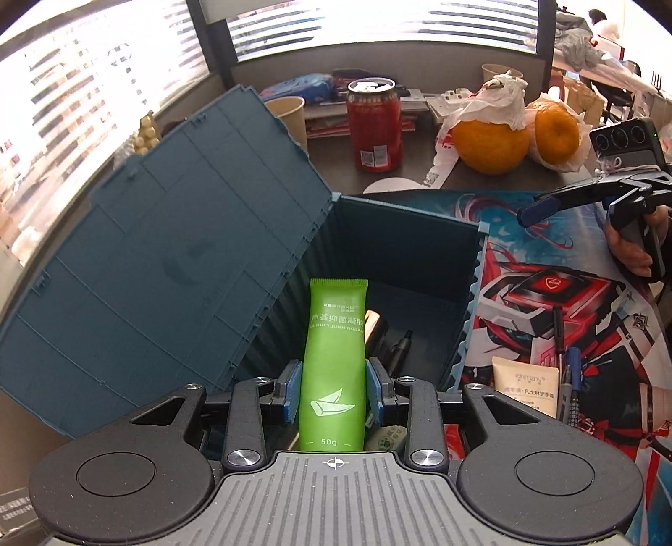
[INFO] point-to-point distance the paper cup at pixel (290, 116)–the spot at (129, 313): 328 millimeters
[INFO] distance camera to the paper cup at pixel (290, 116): 347 millimeters
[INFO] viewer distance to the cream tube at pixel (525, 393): 189 millimeters
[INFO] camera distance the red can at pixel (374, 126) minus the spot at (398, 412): 236 millimeters
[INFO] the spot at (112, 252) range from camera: 108 millimeters
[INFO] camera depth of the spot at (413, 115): 436 millimeters
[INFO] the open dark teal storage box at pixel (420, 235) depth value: 212 millimeters
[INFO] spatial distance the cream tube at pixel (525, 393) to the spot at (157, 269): 244 millimeters
